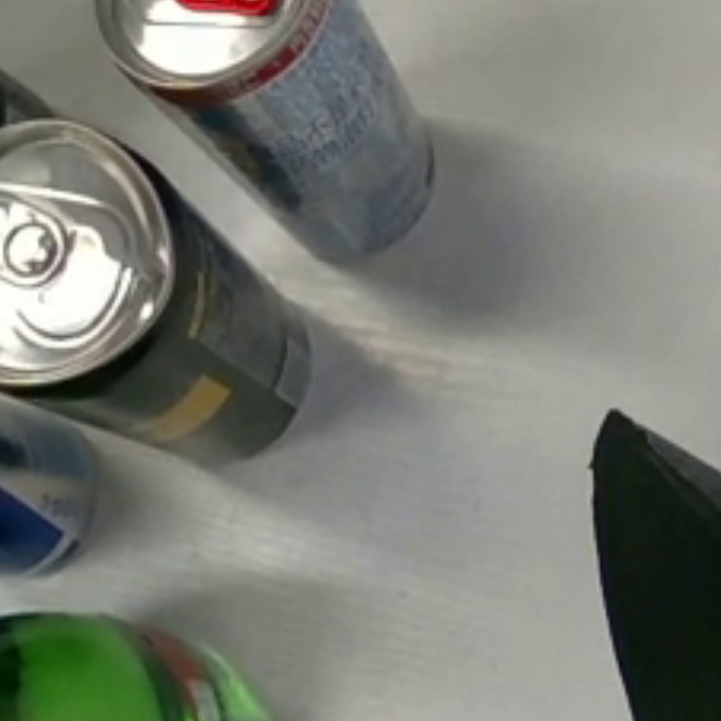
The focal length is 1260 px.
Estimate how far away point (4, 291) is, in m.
0.244
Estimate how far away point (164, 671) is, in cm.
32.0
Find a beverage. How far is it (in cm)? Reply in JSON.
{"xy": [74, 285], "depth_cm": 23.9}
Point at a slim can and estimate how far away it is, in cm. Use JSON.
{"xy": [231, 14], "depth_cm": 26.2}
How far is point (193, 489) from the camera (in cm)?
37.8
